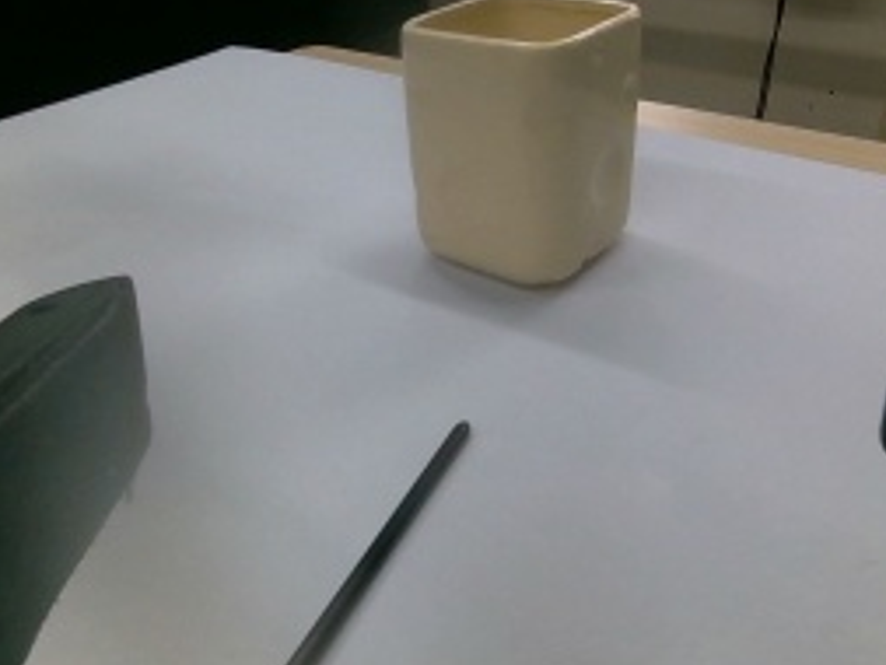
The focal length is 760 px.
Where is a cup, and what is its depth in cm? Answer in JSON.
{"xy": [520, 57], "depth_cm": 28.0}
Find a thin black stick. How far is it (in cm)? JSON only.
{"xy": [334, 617], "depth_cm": 20.3}
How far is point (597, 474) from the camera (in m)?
0.243
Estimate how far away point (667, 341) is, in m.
0.300
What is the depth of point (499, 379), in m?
0.287
